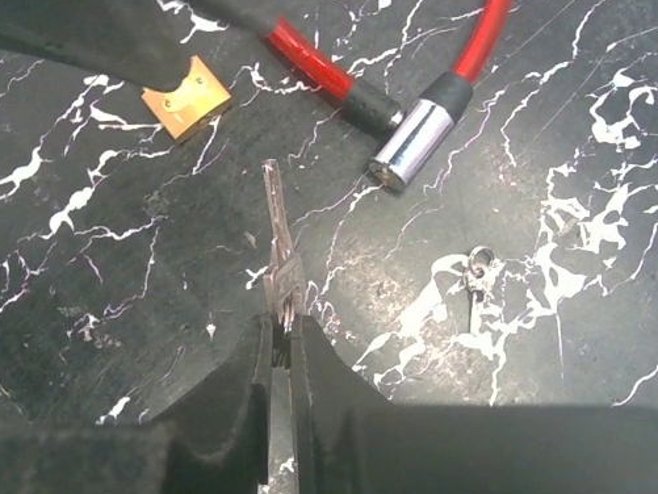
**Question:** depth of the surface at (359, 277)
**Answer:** ~28.6 cm

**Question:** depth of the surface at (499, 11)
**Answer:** ~29.9 cm

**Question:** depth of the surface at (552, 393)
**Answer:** ~27.9 cm

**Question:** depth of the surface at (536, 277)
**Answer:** ~28.8 cm

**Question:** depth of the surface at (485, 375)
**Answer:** ~27.9 cm

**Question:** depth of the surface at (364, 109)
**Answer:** ~28.3 cm

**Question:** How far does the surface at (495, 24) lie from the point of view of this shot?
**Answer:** ~29.7 cm

